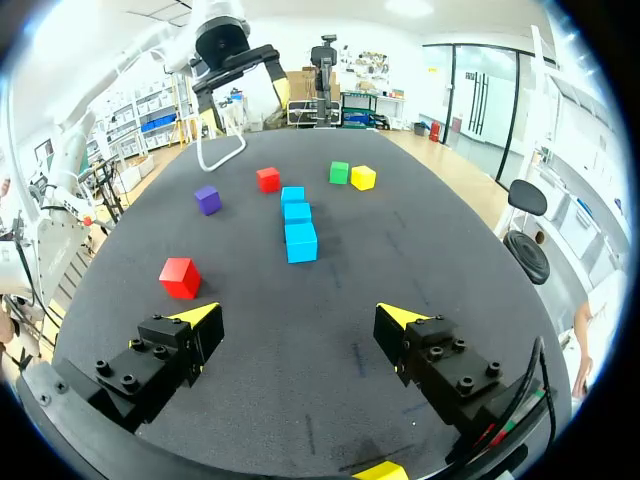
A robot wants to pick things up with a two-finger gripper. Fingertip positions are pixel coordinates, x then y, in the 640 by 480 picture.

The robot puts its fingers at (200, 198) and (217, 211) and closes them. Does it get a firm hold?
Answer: Yes

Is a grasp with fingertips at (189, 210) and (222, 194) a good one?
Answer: Yes

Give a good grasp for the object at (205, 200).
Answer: [[195, 201], [223, 209]]

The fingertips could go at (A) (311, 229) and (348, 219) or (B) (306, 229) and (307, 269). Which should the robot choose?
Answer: B

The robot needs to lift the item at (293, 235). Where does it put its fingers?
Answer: [[277, 251], [324, 245]]

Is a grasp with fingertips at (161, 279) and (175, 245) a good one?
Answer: No

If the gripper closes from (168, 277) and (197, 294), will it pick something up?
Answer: Yes

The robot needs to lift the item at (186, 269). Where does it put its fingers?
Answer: [[172, 312], [195, 259]]

